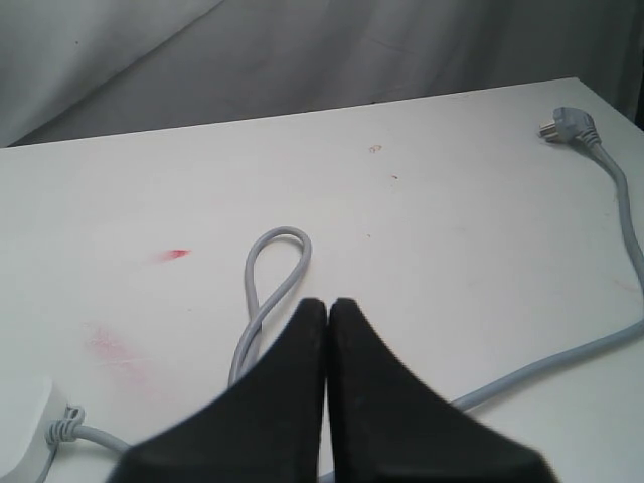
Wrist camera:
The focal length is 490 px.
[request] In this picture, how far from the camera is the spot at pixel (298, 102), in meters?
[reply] 0.956
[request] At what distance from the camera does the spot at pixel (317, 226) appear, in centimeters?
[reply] 44.9
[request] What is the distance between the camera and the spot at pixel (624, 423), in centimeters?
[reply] 26.7
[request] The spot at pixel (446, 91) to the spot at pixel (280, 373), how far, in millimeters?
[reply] 937
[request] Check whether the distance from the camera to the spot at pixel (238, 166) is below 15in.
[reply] No
